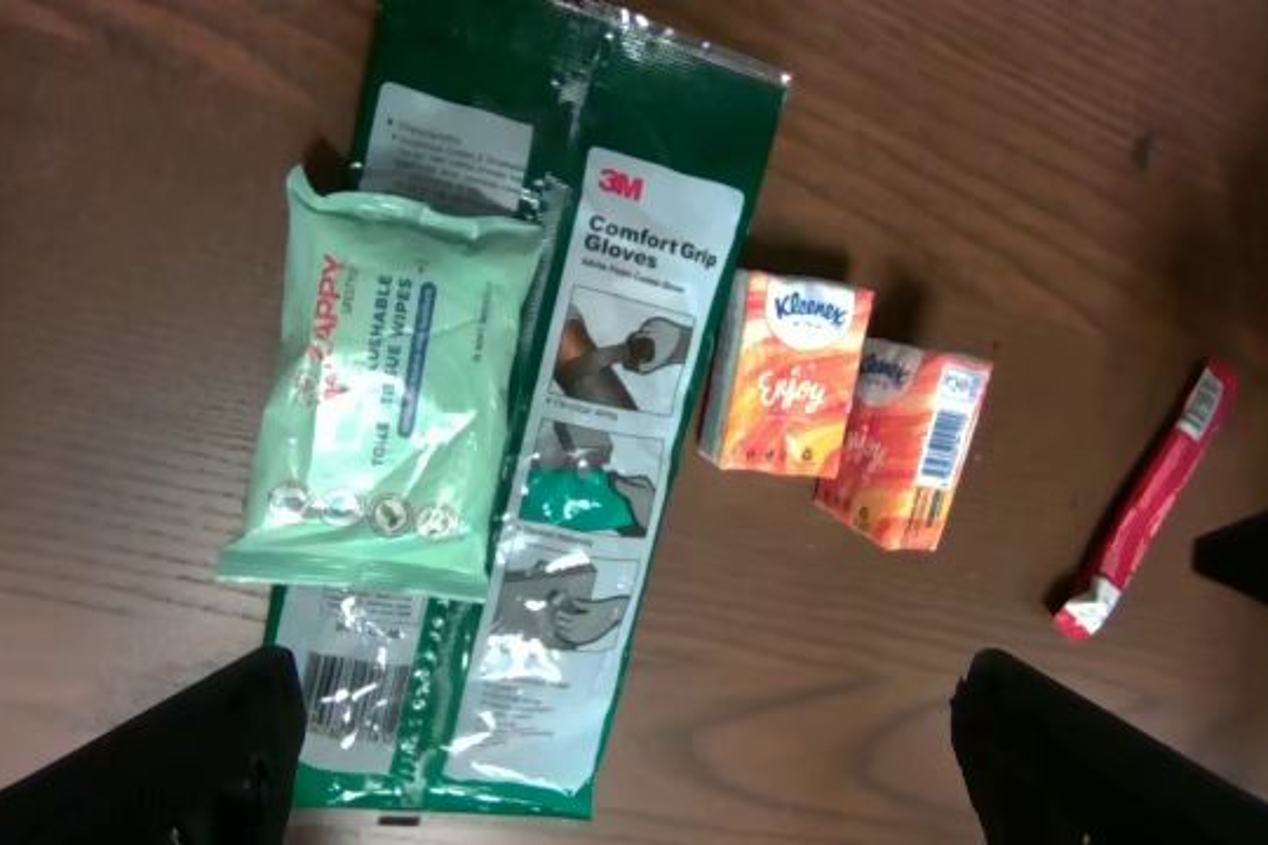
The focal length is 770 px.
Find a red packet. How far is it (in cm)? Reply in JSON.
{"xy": [1116, 562], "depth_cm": 37.1}
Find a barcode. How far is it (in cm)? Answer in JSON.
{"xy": [353, 688], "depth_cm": 27.4}
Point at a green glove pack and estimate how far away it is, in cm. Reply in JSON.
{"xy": [562, 118], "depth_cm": 25.4}
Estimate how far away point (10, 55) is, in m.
0.218
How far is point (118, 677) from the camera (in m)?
0.263
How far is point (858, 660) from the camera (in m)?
0.355
